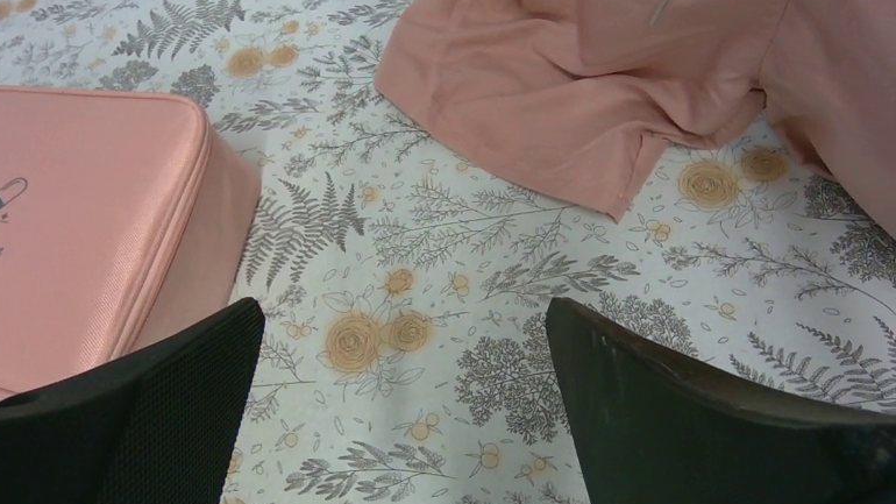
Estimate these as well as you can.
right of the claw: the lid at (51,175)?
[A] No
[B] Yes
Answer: [A] No
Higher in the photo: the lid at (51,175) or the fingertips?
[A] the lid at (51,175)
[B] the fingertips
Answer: [A] the lid at (51,175)
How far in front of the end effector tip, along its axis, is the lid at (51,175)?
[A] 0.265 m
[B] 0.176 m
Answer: [B] 0.176 m
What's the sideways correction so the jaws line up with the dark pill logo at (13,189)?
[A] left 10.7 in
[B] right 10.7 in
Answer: [A] left 10.7 in
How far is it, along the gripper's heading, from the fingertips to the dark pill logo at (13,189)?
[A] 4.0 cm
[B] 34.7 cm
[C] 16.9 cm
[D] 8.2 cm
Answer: [C] 16.9 cm
